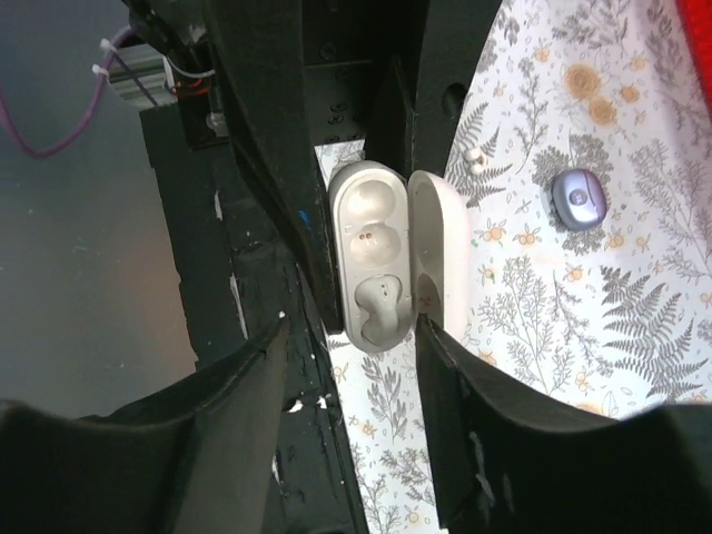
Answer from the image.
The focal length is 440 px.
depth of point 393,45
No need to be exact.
13 centimeters
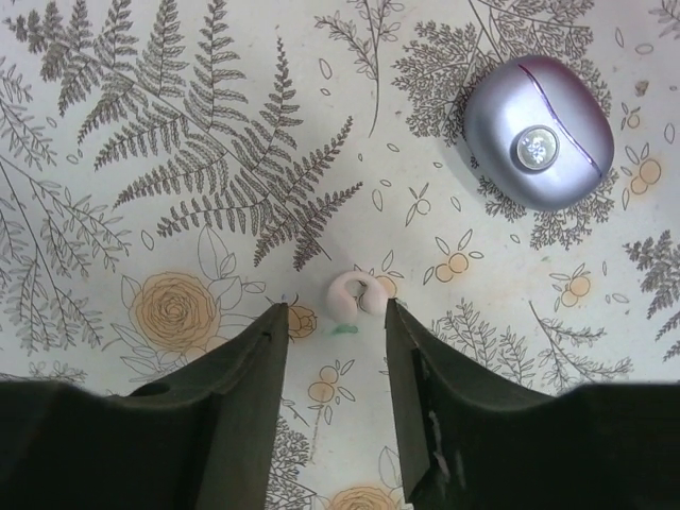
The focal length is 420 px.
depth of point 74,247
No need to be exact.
19 centimeters
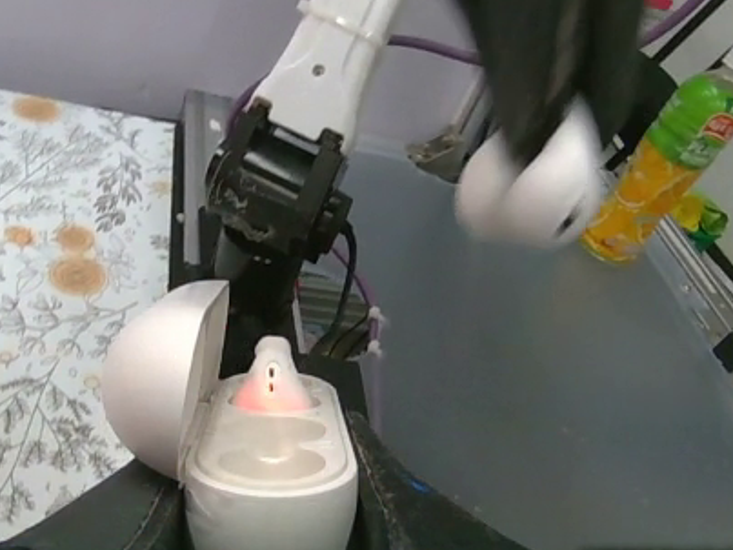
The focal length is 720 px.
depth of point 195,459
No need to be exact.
9 centimeters
